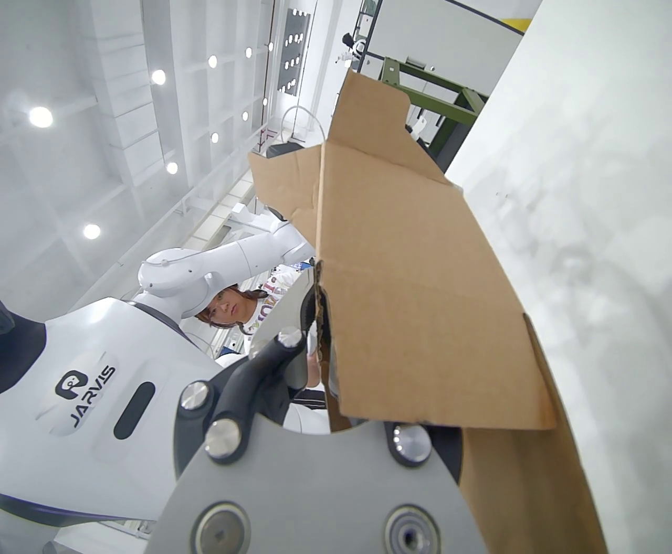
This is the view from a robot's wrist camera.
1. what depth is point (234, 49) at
4.983m
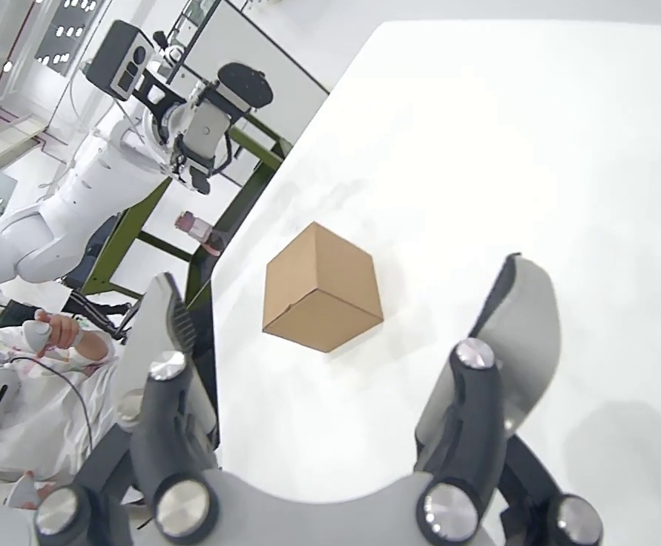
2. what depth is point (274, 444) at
0.388m
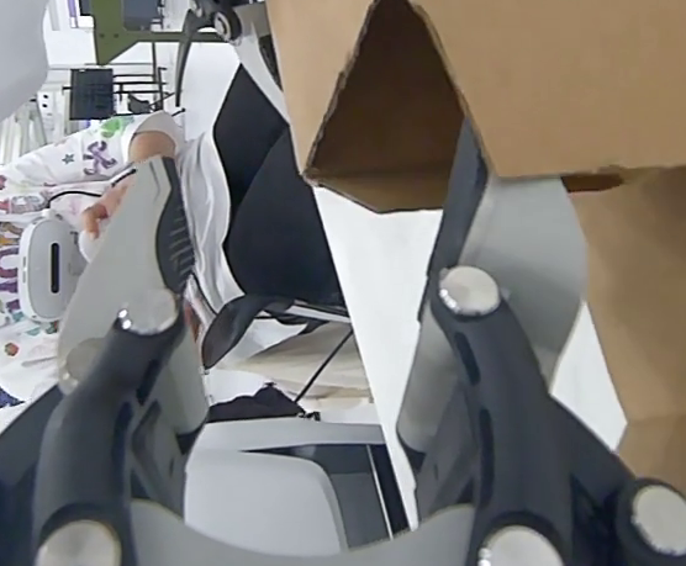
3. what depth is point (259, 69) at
0.181m
